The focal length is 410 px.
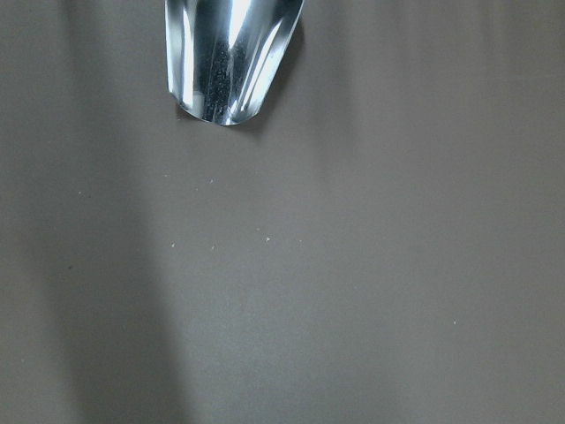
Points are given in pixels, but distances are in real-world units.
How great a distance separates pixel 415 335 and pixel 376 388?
58 millimetres

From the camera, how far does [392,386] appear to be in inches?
14.34

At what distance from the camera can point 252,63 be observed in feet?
0.994

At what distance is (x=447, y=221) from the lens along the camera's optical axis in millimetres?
356

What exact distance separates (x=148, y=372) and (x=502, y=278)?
1.047ft

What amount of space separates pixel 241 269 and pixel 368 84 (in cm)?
18.5

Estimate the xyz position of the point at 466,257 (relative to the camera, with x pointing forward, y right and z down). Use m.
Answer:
(0.361, 0.163, 0.042)

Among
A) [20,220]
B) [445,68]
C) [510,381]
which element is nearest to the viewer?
[20,220]

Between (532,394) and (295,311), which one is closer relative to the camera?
(295,311)

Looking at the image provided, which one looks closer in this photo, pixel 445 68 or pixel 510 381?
pixel 445 68

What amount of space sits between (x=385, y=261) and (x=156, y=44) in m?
0.255

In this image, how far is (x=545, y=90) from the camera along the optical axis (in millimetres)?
355

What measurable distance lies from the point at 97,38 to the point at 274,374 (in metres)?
0.304

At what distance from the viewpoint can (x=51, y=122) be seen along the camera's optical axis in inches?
12.13

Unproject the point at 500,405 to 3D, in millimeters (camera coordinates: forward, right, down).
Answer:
(381, 204, 183)

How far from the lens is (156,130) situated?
0.318 m

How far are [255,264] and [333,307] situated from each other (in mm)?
77

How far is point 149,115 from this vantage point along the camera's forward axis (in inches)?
12.44

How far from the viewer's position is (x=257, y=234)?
0.336 m

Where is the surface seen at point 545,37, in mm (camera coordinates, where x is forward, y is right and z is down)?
(351, 227, -150)

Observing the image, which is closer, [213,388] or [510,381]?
[213,388]

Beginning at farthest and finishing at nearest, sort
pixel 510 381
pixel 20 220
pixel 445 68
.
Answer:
1. pixel 510 381
2. pixel 445 68
3. pixel 20 220

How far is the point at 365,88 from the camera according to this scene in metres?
0.335
